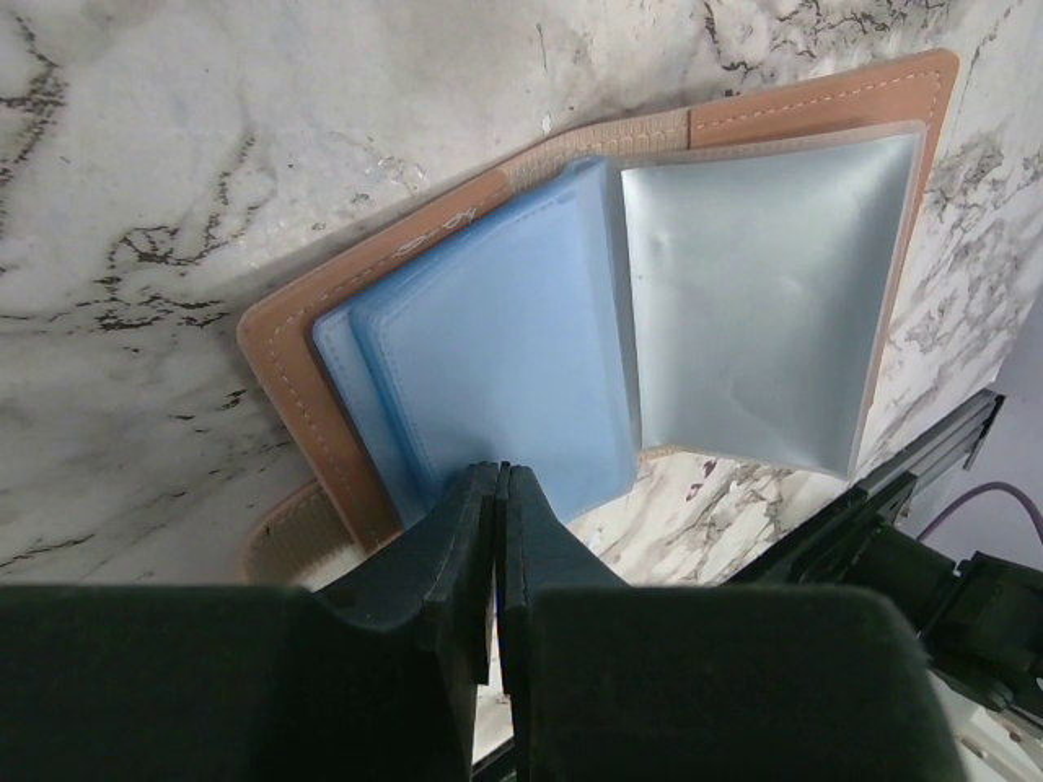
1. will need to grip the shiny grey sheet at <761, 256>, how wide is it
Approximately 2.1 in.
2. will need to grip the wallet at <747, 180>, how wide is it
Approximately 4.8 in.
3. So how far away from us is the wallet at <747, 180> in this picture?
Approximately 5.0 in.
